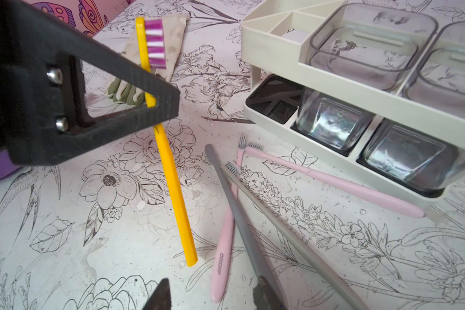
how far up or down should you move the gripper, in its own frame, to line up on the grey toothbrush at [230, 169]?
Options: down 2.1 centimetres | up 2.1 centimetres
down 2.1 centimetres
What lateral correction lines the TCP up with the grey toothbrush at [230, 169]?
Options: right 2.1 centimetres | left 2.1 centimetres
right 2.1 centimetres
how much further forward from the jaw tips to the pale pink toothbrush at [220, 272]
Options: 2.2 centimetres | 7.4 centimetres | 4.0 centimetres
7.4 centimetres
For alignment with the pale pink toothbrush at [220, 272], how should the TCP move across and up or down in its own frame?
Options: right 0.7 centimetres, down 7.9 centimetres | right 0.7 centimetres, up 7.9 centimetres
right 0.7 centimetres, down 7.9 centimetres
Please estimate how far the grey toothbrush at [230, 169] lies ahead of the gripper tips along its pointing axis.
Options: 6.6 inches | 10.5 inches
6.6 inches
